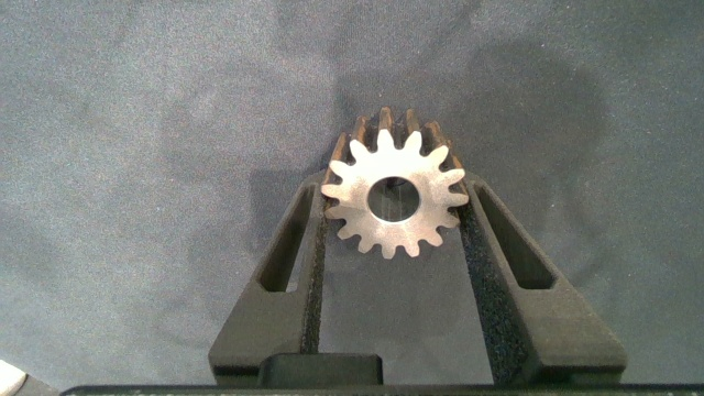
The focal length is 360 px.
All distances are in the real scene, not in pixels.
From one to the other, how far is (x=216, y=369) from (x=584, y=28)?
0.12 metres

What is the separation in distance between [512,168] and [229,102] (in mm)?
96

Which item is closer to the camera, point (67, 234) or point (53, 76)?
point (53, 76)

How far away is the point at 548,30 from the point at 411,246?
73 millimetres

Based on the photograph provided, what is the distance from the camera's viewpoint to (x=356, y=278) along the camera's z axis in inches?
5.82

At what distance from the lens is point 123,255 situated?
0.15m

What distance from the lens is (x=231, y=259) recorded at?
14.9 centimetres

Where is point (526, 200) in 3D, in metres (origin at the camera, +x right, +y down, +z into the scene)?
(0.059, 0.001, 0.124)

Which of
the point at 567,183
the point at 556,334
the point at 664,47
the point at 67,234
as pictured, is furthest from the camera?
the point at 67,234

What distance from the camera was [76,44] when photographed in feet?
0.37

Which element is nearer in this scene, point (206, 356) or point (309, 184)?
point (309, 184)

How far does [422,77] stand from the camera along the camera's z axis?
108 millimetres

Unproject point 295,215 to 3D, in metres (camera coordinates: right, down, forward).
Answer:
(-0.017, 0.005, 0.099)

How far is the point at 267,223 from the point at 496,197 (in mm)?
84

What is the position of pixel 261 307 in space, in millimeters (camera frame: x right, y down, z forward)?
(-19, 22, 71)

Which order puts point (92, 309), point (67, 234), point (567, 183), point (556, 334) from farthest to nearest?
point (92, 309) > point (67, 234) > point (567, 183) > point (556, 334)

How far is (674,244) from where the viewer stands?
0.13 m

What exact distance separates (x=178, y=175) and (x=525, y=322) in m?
0.12

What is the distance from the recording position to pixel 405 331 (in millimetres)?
160

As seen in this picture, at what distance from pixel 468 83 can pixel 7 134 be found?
0.16 meters

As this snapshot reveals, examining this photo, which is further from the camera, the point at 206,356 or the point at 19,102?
the point at 206,356

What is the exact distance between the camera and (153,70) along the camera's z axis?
11.5cm

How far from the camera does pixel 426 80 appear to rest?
0.11 metres
